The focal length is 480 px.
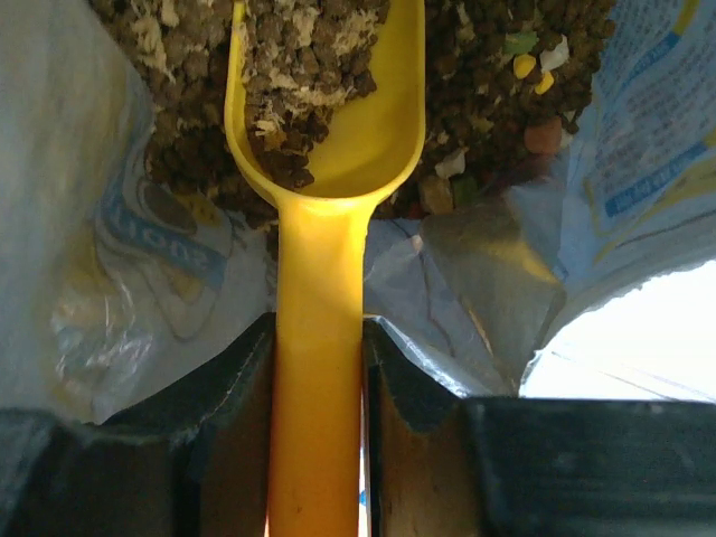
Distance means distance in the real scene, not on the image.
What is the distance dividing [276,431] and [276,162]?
0.254 feet

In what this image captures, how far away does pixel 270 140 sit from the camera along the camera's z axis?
147 mm

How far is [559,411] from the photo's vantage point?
0.034m

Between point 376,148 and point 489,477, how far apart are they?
123mm

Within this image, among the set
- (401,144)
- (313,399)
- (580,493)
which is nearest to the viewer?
(580,493)

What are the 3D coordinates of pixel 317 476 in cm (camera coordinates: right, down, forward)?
(-0.9, 4.7, 10.9)

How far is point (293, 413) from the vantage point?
112mm

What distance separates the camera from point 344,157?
14.6 centimetres

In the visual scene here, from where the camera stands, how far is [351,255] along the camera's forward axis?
4.92 inches

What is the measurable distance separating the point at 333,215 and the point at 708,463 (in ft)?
0.336

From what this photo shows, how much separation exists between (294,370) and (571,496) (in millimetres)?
89

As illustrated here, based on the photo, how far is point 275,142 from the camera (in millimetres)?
148

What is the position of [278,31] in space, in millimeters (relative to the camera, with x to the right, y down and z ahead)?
(-25, -73, 146)

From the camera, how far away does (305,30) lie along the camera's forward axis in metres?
0.147

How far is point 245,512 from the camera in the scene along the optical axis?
0.086 m

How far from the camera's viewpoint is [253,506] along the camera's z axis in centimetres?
9.5

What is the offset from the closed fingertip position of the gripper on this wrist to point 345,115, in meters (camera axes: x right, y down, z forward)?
(0.008, -0.066, 0.003)

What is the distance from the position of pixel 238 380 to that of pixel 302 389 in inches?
0.98

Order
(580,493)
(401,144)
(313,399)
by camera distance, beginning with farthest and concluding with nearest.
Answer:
(401,144) > (313,399) > (580,493)

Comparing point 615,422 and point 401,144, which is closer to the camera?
point 615,422

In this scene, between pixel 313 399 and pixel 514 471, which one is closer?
pixel 514 471

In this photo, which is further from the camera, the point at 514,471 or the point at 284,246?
the point at 284,246

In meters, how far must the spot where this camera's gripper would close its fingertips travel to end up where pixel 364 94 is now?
0.074

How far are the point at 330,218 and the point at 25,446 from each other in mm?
99

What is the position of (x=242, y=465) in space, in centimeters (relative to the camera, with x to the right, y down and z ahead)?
(-2.0, 3.5, 8.4)
